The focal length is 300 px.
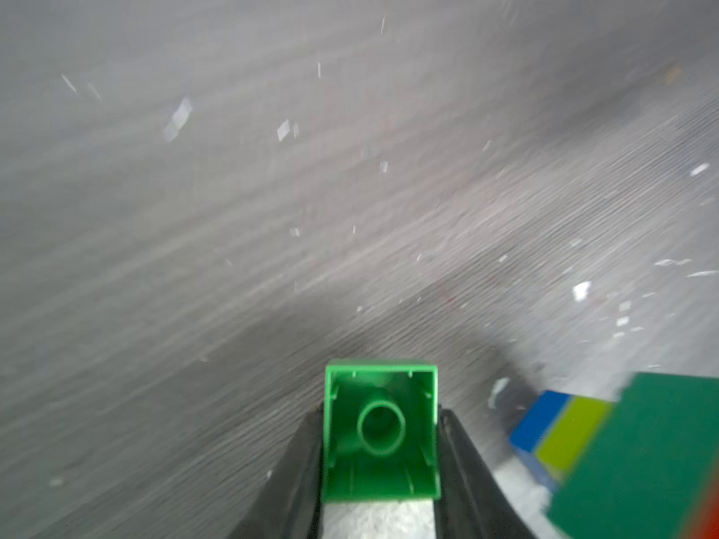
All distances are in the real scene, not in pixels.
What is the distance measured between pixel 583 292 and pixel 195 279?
0.204 m

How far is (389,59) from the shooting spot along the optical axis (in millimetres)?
187

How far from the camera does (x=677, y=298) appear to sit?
0.558ft

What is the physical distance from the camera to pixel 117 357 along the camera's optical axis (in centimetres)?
13.5

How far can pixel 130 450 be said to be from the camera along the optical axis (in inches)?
5.05

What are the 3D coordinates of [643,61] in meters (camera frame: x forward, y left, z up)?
(0.213, -0.216, 0.148)

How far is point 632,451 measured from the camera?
9.0 cm

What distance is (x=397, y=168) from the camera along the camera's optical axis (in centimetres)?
16.9

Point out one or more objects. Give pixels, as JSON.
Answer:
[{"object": "small green brick", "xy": [381, 435]}]

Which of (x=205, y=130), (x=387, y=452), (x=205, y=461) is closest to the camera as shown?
(x=387, y=452)

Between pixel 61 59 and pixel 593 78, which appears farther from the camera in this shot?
pixel 593 78

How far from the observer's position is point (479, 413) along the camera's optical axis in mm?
145

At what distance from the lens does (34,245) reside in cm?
14.2

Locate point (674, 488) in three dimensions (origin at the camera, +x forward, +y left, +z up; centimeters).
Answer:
(7.5, -8.1, -5.3)

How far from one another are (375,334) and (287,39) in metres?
0.173

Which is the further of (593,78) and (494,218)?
(593,78)

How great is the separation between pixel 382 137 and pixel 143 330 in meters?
0.150

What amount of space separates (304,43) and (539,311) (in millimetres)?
201
